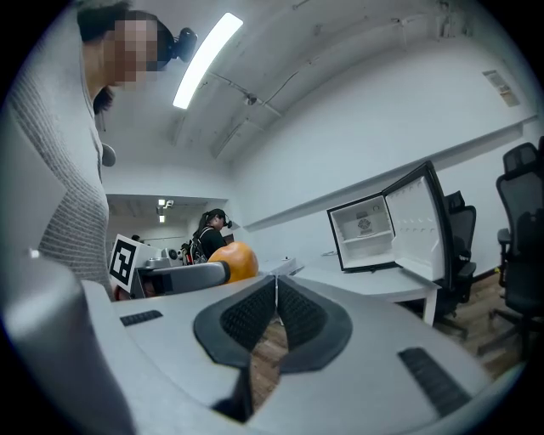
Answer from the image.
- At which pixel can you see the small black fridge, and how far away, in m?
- (374,228), 0.85 m
